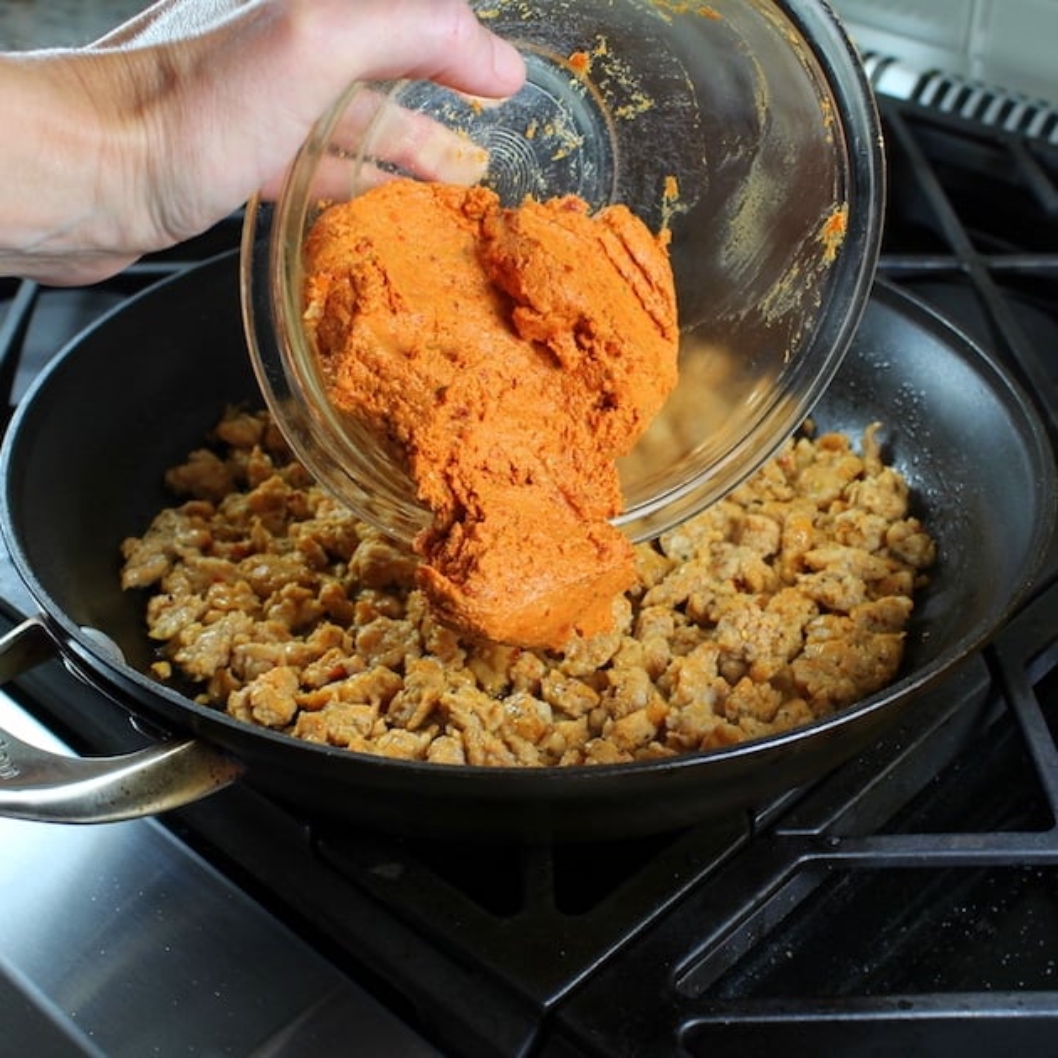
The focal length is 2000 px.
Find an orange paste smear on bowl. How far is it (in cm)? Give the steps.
Pixel: (499, 385)
Edges: (442, 187), (570, 637)
Size in pixels = √((570 - 442)² + (637 - 187)²) = 468 px
Physical size ≈ 12.6 cm
Depth = focal length × physical size / size in pixels = 2000 × 12.6 / 468 = 53.8 cm
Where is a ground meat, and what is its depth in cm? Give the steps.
Pixel: (598, 699)
Edges: (148, 618), (907, 612)
Size in pixels = √((907 - 148)² + (618 - 612)²) = 759 px
Physical size ≈ 22.4 cm
Depth = focal length × physical size / size in pixels = 2000 × 22.4 / 759 = 59.0 cm
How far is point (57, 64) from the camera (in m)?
0.497
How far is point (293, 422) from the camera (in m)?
0.575
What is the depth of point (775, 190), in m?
0.566
